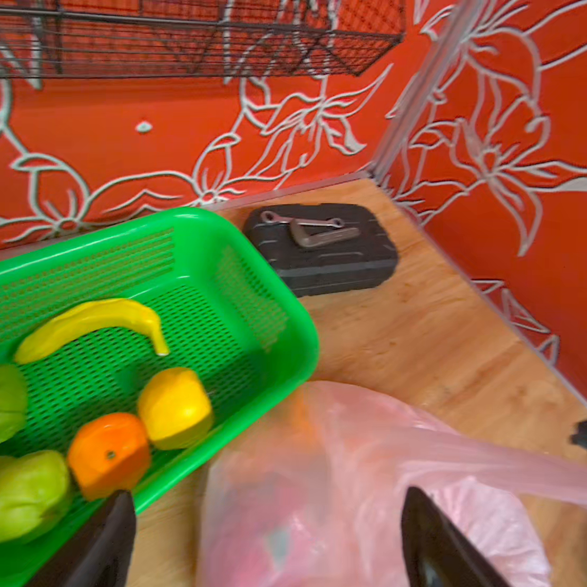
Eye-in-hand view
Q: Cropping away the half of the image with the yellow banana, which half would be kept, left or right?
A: right
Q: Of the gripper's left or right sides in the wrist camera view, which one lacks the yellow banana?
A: right
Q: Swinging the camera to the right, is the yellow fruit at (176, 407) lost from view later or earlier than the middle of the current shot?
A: earlier
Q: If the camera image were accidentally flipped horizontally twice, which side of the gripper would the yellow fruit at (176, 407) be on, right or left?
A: left
